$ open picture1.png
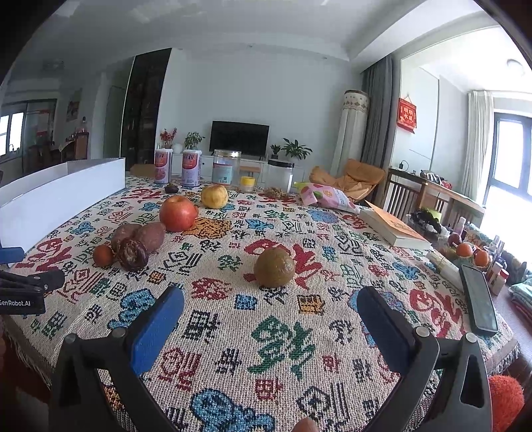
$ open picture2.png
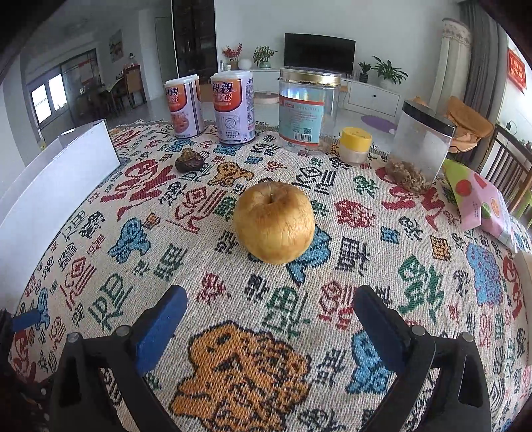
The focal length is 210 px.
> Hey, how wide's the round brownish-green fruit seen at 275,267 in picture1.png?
5.1 cm
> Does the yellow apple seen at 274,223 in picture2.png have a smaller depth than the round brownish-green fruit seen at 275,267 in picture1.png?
yes
